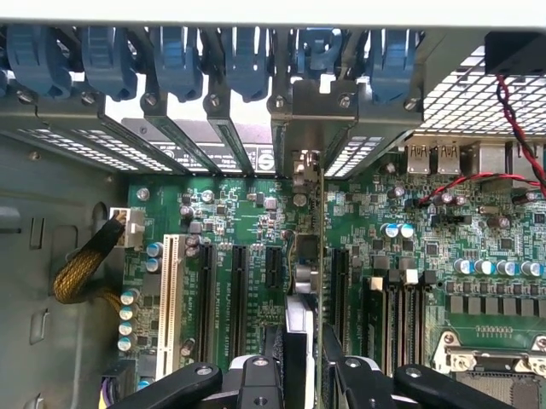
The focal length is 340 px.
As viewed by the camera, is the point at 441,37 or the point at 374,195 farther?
the point at 374,195

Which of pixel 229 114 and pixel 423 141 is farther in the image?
pixel 423 141

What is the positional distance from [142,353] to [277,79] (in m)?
0.184

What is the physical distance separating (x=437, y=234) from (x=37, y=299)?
219 millimetres

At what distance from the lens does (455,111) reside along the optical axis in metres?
0.146

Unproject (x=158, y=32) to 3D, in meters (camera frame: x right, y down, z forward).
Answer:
(-0.031, -0.048, 0.092)

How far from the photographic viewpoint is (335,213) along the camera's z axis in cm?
21.3

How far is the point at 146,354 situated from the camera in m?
0.206

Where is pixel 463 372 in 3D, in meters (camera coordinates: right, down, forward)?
(0.115, 0.099, 0.200)

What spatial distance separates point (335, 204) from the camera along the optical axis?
213 millimetres

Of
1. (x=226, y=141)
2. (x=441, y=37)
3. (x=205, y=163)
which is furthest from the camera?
(x=205, y=163)

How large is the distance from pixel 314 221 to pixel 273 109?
0.381 feet

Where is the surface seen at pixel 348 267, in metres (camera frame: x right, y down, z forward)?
(0.046, 0.036, 0.205)

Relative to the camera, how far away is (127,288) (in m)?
0.212

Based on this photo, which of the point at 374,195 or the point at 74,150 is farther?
the point at 374,195

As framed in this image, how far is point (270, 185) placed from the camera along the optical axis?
0.216 meters

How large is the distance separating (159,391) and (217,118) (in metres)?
0.081

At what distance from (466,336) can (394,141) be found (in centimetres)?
14.9

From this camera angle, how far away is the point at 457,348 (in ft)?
0.663

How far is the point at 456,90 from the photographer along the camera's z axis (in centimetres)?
12.6

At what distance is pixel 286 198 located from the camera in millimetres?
215

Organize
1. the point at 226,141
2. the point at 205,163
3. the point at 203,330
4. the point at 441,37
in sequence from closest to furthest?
the point at 441,37, the point at 226,141, the point at 205,163, the point at 203,330

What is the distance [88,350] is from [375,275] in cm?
17.4
